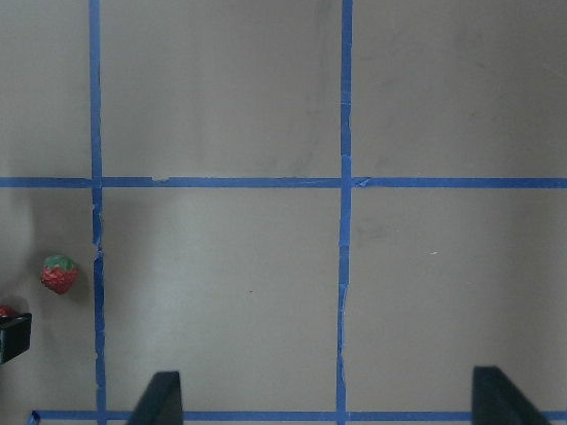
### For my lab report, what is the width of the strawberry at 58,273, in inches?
1.2 in

